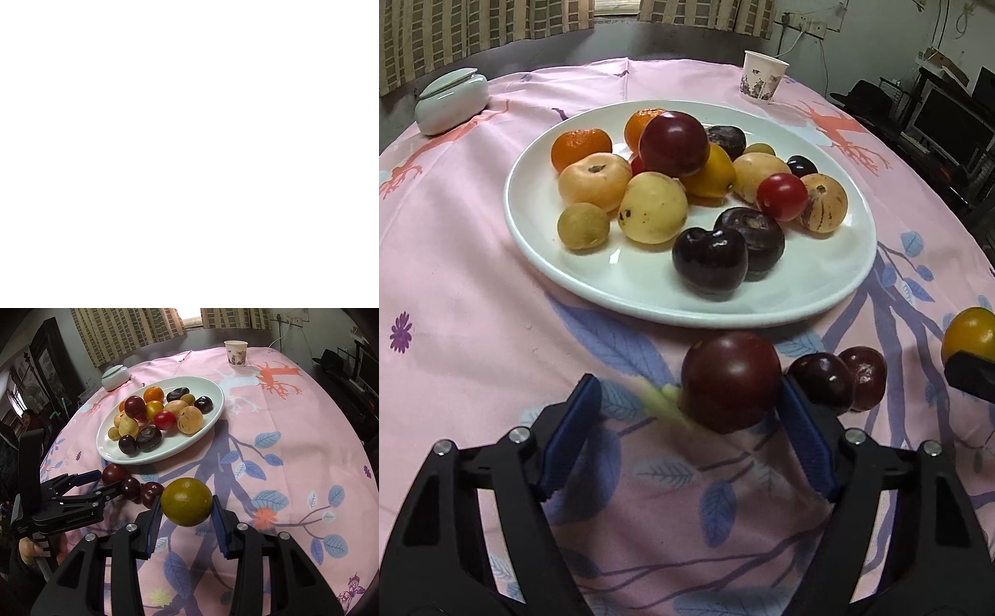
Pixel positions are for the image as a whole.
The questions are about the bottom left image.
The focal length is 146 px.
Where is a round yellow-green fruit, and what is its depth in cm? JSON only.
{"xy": [186, 501], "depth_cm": 9.7}
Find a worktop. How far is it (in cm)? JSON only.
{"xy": [296, 441], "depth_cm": 16.3}
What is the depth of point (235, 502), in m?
0.15
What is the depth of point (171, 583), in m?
0.11
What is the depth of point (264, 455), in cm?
17.4
